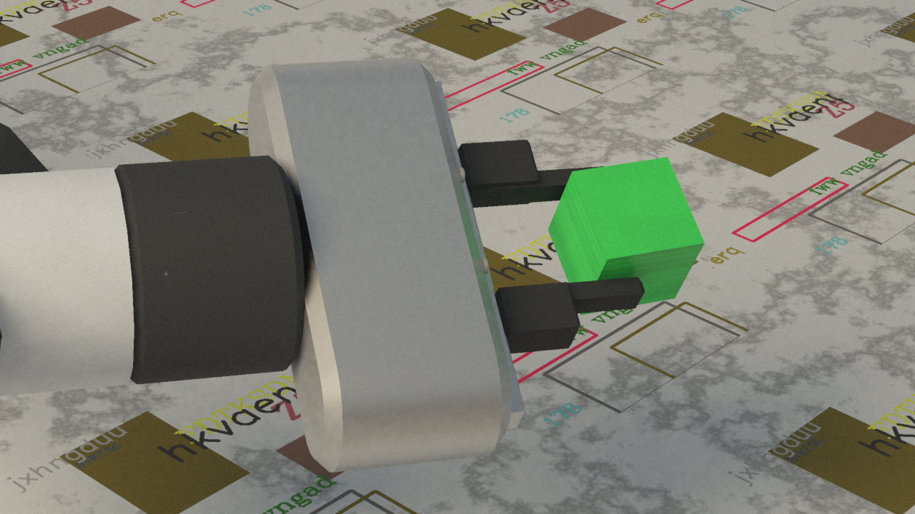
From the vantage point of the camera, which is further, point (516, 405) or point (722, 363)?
point (722, 363)

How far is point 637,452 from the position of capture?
2.665ft

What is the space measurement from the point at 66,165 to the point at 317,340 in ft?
1.453

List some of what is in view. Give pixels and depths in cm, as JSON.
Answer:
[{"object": "block", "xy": [627, 228], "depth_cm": 65.0}]

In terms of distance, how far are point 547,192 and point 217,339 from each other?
0.418 ft

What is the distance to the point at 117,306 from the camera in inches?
23.33

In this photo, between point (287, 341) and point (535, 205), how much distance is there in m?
0.389

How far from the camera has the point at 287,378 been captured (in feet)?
2.799

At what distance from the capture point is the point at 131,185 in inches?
23.80

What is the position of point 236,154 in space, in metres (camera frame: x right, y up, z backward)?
(-0.110, 0.051, -1.029)

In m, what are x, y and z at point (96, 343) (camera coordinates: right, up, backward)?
(-0.104, -0.025, -0.595)

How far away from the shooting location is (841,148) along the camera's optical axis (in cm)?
105.1

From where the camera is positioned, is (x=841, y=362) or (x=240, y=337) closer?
(x=240, y=337)

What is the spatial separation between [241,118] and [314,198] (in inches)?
17.57

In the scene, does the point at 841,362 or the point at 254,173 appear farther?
the point at 841,362

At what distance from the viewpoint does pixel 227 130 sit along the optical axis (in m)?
1.052

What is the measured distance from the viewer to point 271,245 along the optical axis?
1.980 ft

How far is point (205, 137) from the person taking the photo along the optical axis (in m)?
1.045
